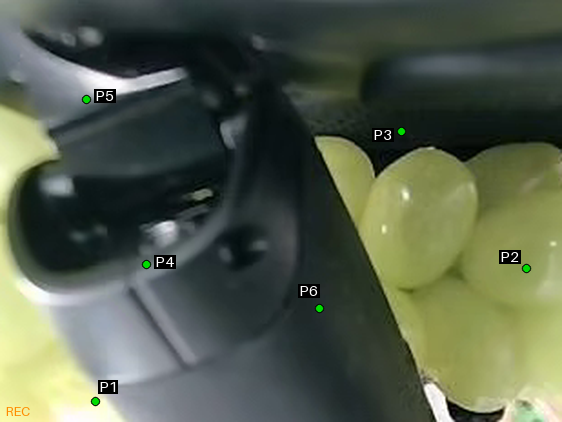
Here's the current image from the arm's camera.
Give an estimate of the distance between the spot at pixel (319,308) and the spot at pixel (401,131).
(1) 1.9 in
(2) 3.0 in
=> 1
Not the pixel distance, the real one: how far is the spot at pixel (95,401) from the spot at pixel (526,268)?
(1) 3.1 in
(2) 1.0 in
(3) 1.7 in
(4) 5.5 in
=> 1
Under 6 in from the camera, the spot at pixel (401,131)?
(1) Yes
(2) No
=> 1
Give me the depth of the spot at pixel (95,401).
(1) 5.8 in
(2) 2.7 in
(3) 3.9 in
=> 3
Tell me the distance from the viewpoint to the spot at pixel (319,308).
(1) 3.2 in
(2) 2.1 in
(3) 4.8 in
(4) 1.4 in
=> 2
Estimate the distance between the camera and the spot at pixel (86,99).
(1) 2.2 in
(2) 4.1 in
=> 1
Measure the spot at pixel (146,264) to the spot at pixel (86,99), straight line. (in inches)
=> 0.7 in
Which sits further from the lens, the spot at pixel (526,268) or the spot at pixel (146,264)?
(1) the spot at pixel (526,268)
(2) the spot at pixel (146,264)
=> 1
